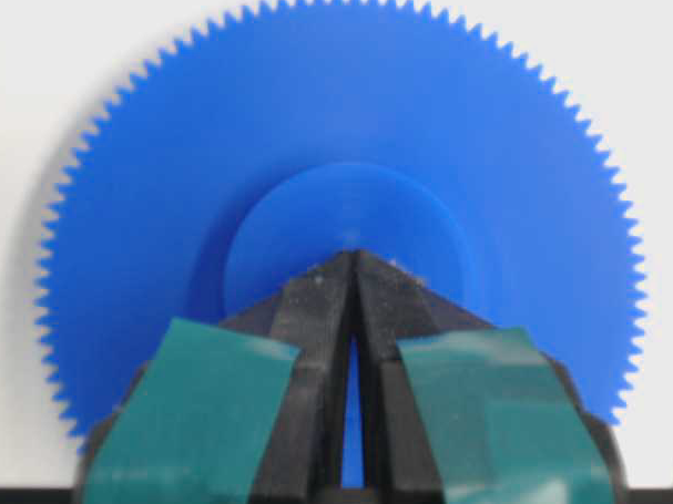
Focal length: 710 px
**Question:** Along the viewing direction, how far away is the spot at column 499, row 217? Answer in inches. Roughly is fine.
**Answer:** 6 inches

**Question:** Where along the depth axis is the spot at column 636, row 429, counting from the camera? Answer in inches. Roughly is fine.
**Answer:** 6 inches

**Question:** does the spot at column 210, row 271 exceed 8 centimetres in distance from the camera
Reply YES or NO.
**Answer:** YES

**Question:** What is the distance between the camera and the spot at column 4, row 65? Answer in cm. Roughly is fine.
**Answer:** 14 centimetres

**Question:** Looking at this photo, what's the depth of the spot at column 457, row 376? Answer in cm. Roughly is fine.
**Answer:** 8 centimetres

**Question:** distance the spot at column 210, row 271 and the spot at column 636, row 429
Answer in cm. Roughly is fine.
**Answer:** 10 centimetres

